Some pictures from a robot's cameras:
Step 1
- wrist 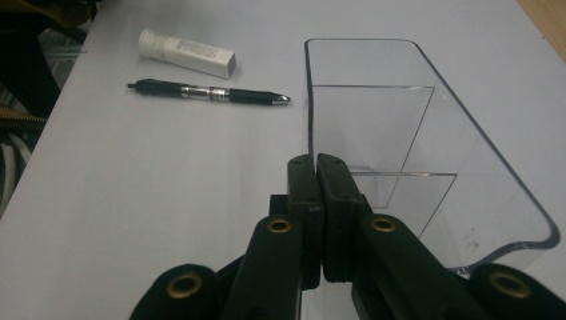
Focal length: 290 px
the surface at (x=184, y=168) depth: 9 inches
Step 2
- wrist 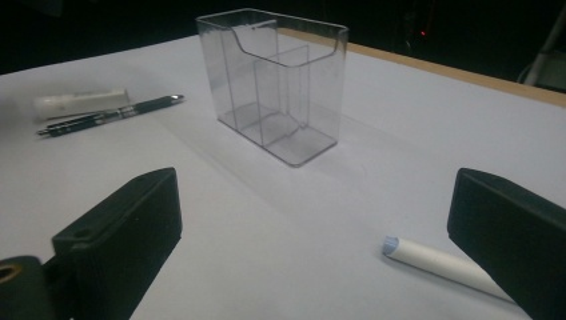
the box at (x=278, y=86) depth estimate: 8 inches
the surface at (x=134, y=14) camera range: 23 inches
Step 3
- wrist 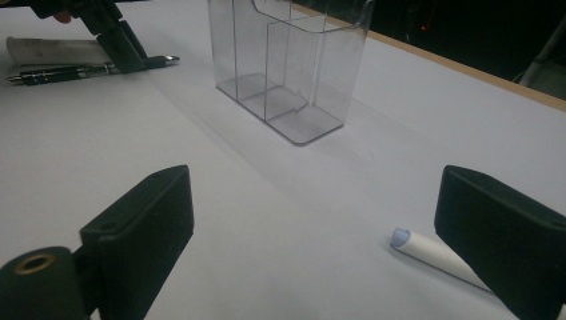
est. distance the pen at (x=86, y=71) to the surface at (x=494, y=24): 76 inches
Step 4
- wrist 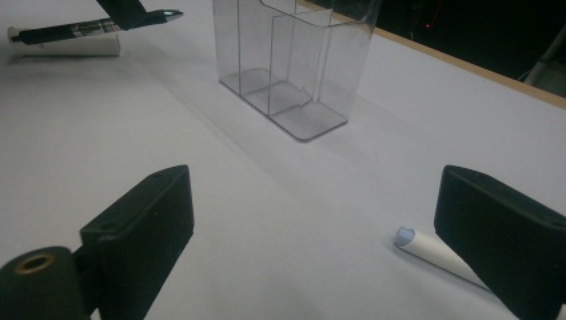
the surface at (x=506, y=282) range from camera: 3 inches
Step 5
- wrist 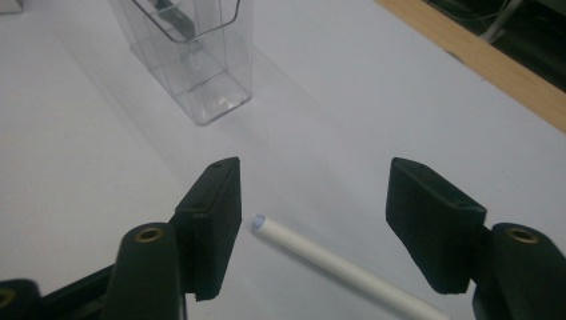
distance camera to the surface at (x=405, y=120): 11 inches
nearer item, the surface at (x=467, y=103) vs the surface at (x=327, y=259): the surface at (x=327, y=259)
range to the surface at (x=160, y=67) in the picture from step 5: 9 inches
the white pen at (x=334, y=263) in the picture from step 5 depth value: 8 inches
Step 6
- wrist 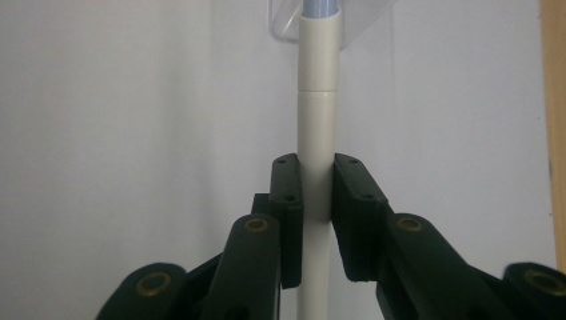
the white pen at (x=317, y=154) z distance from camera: 3 inches
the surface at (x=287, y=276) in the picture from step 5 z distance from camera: 8 inches
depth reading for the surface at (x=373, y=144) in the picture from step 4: 9 inches
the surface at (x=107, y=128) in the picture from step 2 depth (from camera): 12 inches
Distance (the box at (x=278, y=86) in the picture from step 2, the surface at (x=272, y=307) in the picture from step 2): 6 inches
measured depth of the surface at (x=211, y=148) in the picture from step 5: 9 inches
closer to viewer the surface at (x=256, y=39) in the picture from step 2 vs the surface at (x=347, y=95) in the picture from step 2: the surface at (x=256, y=39) in the picture from step 2
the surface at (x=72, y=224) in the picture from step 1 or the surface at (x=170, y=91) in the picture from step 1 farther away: the surface at (x=170, y=91) in the picture from step 1
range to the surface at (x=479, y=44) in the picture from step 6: 11 inches
